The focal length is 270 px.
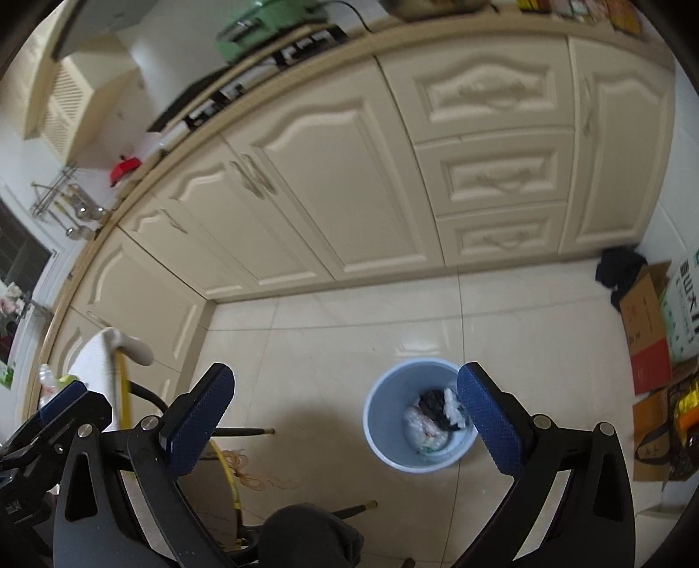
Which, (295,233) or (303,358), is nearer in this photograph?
(295,233)

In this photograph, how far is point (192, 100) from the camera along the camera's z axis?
53.1 centimetres

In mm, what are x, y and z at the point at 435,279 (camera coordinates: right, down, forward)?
(327, -26, 925)

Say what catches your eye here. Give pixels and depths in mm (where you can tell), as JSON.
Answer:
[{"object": "bin", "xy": [420, 414], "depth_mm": 639}, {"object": "dark knee", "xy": [306, 538]}, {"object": "black cloth", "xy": [621, 267]}]

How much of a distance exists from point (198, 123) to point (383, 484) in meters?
1.223

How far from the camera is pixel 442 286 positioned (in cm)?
90.2

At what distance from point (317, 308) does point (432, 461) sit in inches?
28.52

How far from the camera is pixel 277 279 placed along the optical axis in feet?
3.502

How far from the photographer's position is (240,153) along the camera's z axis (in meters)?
0.573

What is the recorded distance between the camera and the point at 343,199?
26.62 inches

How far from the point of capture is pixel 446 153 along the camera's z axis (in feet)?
1.677

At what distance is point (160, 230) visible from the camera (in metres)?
0.868

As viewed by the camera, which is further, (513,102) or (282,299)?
(282,299)

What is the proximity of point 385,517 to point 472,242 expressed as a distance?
85.8 centimetres

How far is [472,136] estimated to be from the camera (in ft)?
1.510

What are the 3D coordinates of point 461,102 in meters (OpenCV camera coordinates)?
(0.229, -0.362, 0.400)

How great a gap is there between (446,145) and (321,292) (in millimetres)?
776

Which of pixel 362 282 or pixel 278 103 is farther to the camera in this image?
pixel 362 282
